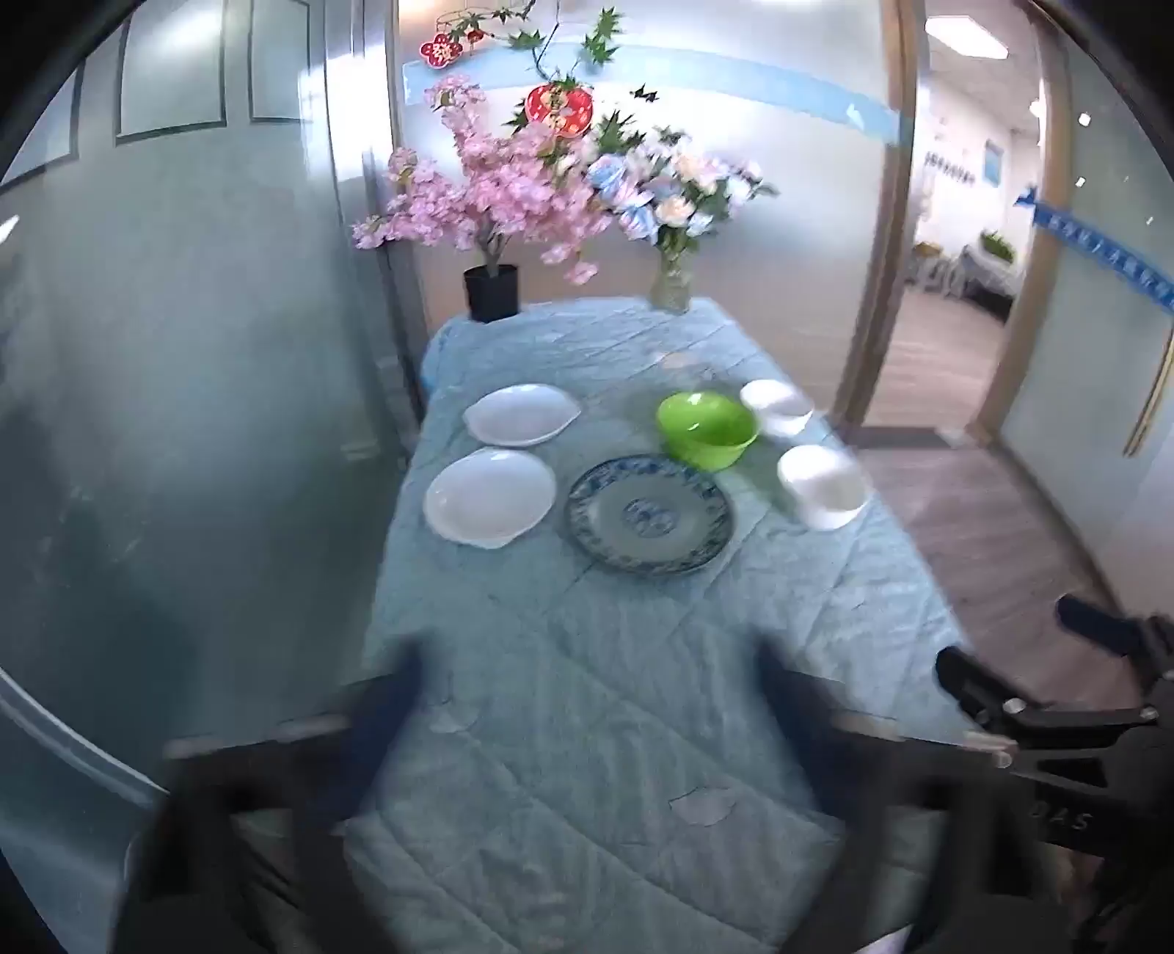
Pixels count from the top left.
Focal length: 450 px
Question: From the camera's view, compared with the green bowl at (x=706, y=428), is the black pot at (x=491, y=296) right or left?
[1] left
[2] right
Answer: 1

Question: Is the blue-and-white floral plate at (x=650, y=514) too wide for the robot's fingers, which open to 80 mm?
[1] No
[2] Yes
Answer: 2

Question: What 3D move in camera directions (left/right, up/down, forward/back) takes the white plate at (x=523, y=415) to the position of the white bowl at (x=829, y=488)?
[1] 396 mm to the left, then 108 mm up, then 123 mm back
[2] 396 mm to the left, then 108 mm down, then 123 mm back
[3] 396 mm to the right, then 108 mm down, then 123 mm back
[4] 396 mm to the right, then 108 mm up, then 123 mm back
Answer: 3

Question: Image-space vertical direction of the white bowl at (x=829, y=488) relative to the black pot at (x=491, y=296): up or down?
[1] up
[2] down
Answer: 2

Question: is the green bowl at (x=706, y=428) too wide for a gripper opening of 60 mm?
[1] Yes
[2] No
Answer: 1

